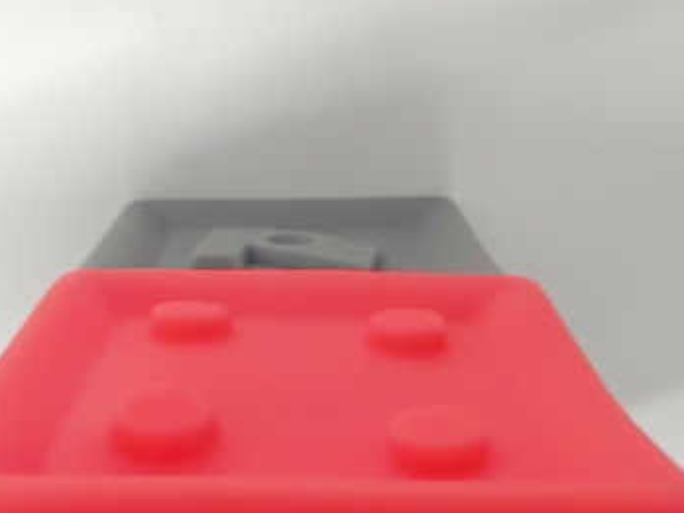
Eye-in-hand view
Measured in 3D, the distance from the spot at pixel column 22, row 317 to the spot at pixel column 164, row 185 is 3 cm.
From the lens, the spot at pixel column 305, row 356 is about 9 cm away.
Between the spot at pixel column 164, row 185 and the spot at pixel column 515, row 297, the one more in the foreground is the spot at pixel column 515, row 297.
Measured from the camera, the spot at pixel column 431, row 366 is 9 cm away.
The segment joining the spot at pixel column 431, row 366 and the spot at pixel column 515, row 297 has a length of 2 cm.
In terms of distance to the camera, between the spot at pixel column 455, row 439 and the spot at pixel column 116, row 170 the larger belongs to the spot at pixel column 116, row 170.
